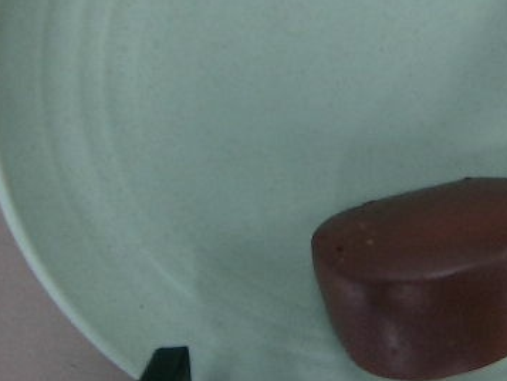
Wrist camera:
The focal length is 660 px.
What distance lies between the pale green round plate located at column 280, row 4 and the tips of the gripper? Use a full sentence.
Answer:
The gap from the gripper tips to the pale green round plate is around 9.2cm.
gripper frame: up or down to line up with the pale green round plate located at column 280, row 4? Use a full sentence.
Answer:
To aim directly at the pale green round plate located at column 280, row 4, the end effector must shift, in its own frame, up.
